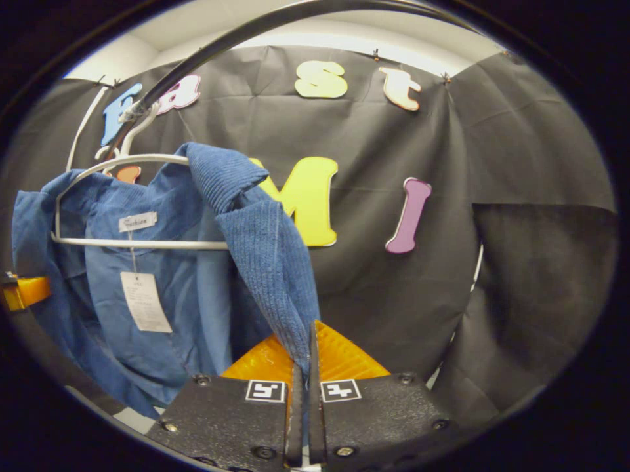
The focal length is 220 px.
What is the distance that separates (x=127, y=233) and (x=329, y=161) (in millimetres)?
583

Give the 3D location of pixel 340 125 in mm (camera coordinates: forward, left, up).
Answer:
(612, -91, 418)

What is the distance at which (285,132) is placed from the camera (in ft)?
1.920

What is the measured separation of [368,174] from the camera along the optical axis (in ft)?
2.124

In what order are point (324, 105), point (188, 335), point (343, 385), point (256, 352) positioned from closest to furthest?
point (343, 385)
point (256, 352)
point (188, 335)
point (324, 105)

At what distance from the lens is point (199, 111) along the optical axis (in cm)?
52.7

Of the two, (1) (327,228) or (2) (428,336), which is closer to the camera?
(1) (327,228)

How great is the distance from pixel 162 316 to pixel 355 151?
0.680 metres

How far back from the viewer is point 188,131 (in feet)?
1.730

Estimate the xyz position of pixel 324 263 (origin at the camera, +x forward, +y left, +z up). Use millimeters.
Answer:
(668, -31, -101)

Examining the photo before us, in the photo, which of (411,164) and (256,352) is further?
(411,164)

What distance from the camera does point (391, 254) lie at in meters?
0.704

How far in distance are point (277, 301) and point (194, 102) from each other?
82.6 cm

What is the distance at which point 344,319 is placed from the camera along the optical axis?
2.387 feet

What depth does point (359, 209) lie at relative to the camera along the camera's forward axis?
0.660 metres

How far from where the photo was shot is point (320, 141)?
60.7cm

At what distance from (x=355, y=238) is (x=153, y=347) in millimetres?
615

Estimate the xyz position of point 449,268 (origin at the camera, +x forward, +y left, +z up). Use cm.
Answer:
(73.6, -55.6, -14.7)

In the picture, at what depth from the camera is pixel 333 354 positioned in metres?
0.092

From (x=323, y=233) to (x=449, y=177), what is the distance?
0.587m

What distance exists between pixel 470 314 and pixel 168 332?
3.508 feet

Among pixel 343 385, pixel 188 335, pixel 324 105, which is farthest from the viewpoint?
pixel 324 105

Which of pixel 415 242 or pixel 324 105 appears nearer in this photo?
pixel 324 105
